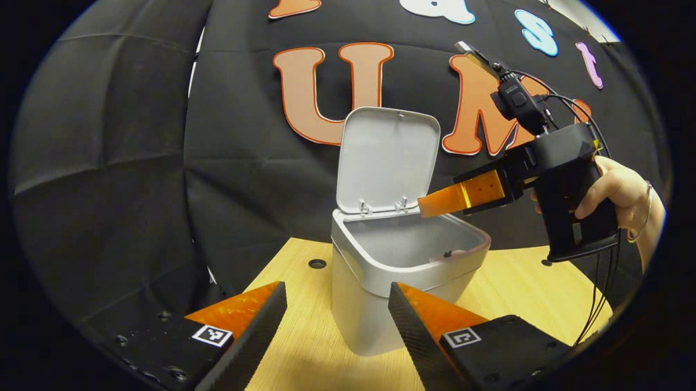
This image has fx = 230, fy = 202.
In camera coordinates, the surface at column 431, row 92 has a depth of 490 mm.
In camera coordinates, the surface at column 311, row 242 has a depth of 827 mm.
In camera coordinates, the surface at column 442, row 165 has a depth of 586 mm.
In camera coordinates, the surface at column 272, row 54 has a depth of 485 mm.
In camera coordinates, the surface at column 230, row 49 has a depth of 460 mm.
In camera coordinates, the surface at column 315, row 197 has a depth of 710 mm.
